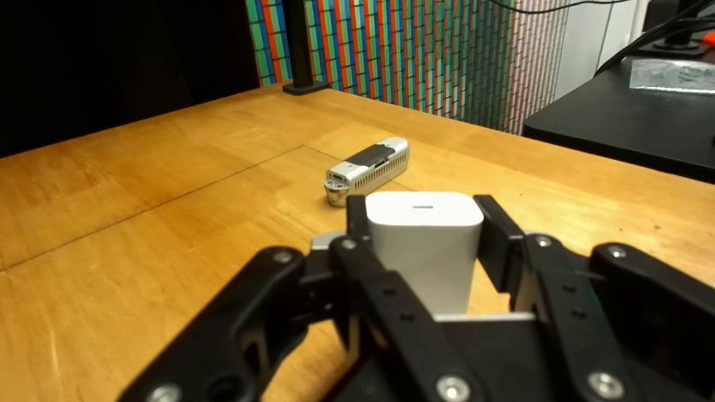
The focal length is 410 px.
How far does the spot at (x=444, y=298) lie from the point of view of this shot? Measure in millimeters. approximately 156 millimeters
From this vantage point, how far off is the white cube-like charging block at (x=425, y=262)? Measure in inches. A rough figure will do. approximately 6 inches
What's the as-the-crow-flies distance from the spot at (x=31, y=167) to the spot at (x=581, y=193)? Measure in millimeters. approximately 486 millimeters
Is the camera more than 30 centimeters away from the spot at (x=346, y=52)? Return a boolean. true
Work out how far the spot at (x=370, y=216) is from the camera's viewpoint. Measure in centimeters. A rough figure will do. approximately 15 centimeters
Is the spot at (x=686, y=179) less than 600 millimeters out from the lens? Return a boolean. true
